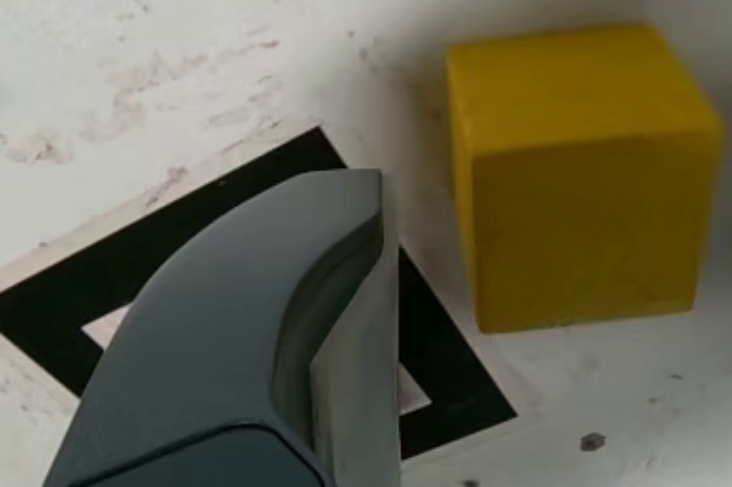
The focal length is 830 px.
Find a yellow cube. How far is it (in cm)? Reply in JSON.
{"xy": [587, 133], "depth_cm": 12.8}
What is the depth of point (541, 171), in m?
0.130
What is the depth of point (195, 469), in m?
0.073
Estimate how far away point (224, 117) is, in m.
0.163
